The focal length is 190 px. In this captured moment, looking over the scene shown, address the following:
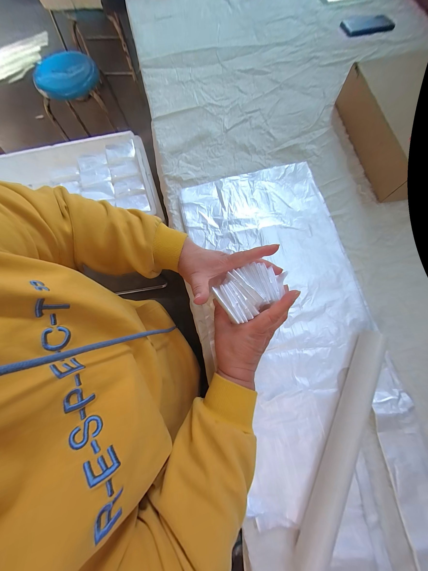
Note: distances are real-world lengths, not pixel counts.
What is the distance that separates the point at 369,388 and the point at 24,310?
0.459 metres

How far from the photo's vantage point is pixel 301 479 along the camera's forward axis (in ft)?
0.949

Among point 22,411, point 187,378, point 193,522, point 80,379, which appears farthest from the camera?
point 187,378

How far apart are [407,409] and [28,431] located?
0.500 m

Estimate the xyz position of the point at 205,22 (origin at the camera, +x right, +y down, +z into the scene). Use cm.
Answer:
(-2.8, -83.1, 58.7)

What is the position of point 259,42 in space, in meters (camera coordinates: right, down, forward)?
(0.131, -0.705, 0.538)

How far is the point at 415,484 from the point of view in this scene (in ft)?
0.954

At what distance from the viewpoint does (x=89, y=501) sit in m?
0.129

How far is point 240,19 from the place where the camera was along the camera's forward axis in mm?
581

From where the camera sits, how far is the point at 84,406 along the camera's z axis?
0.548 feet

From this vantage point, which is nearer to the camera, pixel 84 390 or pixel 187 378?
pixel 84 390

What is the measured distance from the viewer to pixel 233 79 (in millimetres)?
501

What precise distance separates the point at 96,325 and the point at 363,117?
66.4 centimetres

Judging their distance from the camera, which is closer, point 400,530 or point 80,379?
point 80,379

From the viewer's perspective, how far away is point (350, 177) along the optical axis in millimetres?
427

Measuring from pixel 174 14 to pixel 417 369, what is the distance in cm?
114.6

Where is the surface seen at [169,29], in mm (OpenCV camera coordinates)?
(-134, -777, 563)

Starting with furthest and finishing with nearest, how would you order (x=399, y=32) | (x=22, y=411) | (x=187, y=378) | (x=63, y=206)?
1. (x=399, y=32)
2. (x=187, y=378)
3. (x=63, y=206)
4. (x=22, y=411)

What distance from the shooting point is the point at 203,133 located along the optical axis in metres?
0.460

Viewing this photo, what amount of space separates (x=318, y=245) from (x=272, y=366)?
257 millimetres

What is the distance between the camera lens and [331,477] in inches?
10.97

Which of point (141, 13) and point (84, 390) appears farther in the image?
point (141, 13)

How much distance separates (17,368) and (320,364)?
1.286 ft
